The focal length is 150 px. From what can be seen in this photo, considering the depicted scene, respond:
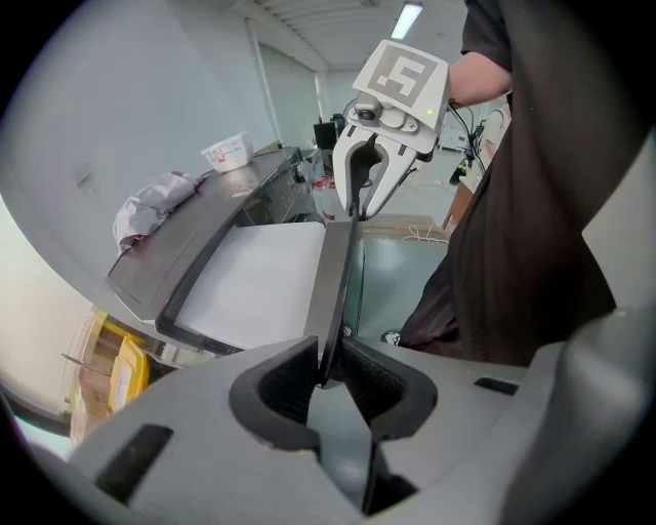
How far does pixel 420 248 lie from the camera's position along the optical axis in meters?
1.237

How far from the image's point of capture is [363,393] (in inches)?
2.98

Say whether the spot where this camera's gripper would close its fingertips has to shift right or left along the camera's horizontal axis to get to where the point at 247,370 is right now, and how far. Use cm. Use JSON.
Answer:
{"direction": "left", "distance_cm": 4.1}

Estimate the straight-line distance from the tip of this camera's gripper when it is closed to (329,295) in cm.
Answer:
3.8

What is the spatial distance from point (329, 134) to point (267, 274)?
322.9 cm

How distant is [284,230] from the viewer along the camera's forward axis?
22.5 centimetres

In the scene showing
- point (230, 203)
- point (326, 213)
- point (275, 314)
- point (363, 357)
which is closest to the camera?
point (363, 357)

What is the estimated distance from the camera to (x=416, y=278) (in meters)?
1.060

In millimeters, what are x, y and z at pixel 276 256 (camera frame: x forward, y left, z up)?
(196, 66, 5)

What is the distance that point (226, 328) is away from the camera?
0.463 ft

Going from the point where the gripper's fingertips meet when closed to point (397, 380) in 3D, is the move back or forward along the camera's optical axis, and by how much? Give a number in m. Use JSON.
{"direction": "back", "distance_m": 0.059}

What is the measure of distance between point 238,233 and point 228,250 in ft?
0.126

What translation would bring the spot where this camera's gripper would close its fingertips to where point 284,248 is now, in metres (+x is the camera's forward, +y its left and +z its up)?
(0.093, 0.065, 0.070)

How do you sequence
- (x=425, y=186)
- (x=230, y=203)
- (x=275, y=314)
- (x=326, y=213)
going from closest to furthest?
1. (x=275, y=314)
2. (x=230, y=203)
3. (x=326, y=213)
4. (x=425, y=186)

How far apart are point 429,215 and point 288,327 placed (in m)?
2.046

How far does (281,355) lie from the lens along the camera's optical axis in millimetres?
69

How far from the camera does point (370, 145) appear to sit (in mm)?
158

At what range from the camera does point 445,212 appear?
1.646m

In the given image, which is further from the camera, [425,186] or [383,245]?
[425,186]

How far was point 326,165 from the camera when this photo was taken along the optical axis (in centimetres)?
210.6

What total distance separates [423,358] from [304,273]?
13.9 centimetres

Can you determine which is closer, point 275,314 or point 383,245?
point 275,314

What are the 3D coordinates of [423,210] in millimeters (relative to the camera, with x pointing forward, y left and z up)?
(1713, -1220, 634)

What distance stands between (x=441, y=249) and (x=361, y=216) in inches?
55.18

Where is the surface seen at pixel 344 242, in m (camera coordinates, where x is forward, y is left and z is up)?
(0.176, -0.021, 0.021)

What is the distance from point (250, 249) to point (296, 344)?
0.165 m

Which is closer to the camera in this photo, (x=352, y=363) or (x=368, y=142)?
(x=352, y=363)
